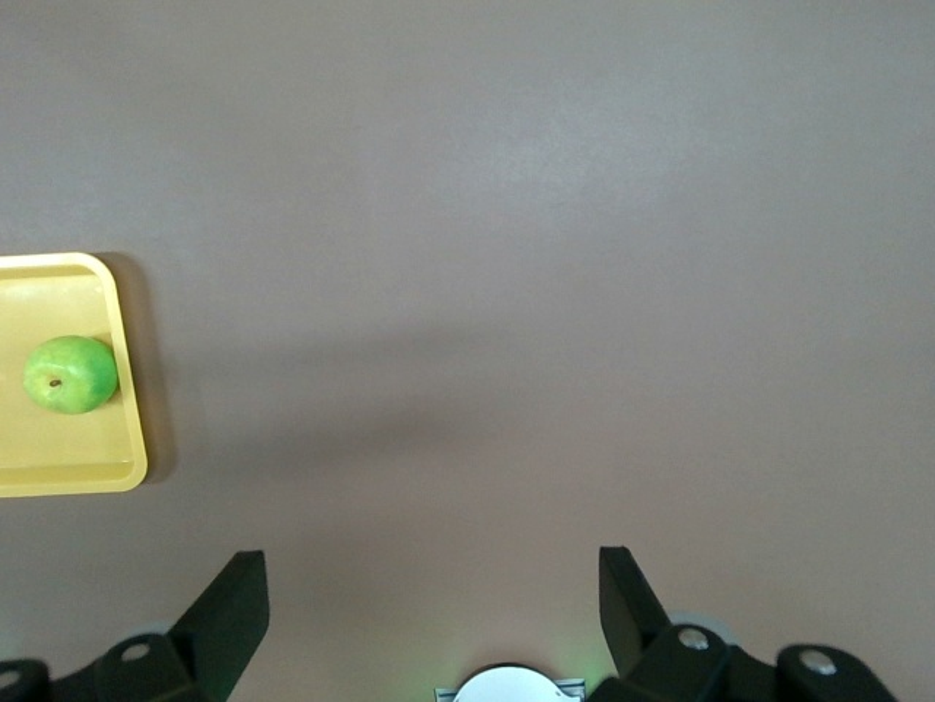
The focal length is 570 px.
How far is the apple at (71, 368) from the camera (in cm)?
58.4
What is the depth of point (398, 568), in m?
0.669
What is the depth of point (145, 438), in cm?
64.1
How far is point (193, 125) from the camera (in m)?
0.572
